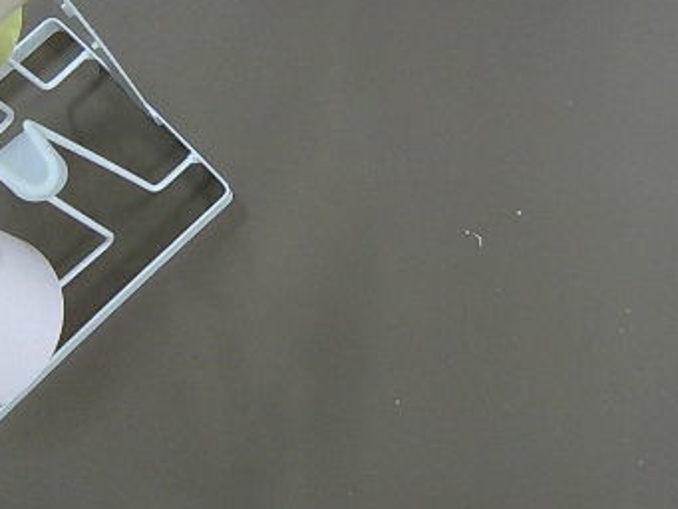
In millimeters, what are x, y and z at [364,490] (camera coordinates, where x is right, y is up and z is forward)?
(13, -114, 458)

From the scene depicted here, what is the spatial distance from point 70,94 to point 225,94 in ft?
0.26

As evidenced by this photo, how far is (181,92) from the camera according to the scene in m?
0.49

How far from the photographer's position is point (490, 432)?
46.2cm

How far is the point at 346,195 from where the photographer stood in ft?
1.57

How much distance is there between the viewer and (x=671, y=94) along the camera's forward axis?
48.6cm

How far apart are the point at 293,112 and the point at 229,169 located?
45 mm

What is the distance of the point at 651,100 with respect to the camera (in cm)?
48.6

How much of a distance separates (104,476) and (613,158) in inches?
11.83

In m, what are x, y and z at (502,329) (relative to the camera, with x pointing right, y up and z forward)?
(0.083, -0.038, 0.469)

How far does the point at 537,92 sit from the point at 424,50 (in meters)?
0.07

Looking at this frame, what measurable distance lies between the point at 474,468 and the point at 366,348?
0.257 ft

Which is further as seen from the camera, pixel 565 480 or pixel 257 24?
pixel 257 24

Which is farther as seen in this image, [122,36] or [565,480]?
[122,36]

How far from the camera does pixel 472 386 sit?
0.47m

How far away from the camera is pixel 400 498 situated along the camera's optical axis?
458 millimetres

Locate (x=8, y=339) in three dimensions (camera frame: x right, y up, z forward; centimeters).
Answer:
(-11.9, -3.0, 35.2)

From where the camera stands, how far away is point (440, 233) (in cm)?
47.6

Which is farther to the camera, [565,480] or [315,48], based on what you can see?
[315,48]

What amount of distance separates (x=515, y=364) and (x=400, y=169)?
116 millimetres

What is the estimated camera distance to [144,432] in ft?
1.52
